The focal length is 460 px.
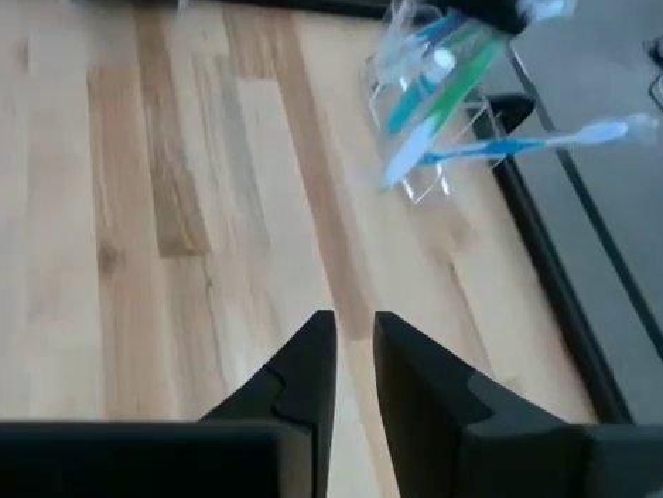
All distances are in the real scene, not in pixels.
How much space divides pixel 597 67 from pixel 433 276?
2.808m

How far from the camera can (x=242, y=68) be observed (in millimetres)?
452

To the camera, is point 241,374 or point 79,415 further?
point 241,374

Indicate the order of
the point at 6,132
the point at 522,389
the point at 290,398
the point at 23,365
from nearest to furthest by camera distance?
1. the point at 290,398
2. the point at 23,365
3. the point at 6,132
4. the point at 522,389

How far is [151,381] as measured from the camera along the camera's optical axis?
30.4cm

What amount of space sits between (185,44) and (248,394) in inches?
17.83

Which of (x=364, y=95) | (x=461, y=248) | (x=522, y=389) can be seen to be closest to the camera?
(x=522, y=389)

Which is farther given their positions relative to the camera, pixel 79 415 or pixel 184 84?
pixel 184 84

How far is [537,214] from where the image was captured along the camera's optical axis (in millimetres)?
486

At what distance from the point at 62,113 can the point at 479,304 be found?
39.8cm

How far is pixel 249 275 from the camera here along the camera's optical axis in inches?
14.24

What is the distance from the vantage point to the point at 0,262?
0.985ft

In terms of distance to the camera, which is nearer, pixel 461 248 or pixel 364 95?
pixel 461 248

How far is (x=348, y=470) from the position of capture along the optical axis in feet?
1.068

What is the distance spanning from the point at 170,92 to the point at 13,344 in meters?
0.245

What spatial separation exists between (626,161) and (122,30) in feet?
8.308

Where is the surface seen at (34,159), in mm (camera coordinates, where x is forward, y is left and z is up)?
(339, 227, 68)

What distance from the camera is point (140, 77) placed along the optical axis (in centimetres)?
40.5

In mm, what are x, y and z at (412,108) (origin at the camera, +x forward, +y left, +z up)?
(450, -78, 137)

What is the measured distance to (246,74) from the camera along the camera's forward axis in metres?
0.450

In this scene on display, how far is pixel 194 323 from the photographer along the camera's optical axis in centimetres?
33.0

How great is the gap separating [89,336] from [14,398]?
0.180 ft

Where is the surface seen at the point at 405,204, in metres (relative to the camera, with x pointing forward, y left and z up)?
(0.452, -0.071, 0.043)
